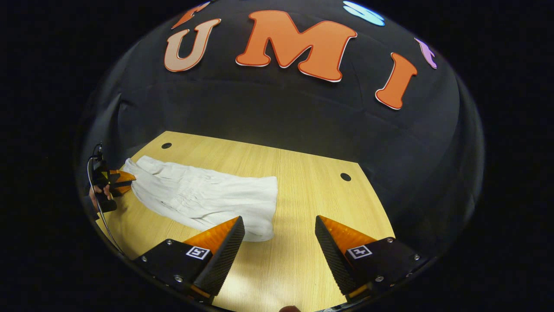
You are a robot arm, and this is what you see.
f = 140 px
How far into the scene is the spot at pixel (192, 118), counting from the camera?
551 mm
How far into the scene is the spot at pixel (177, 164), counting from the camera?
457 mm
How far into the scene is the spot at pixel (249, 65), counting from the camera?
357 mm
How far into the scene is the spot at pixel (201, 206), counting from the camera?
308 mm
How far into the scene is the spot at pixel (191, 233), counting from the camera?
276 mm
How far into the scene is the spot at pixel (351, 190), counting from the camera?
495 mm
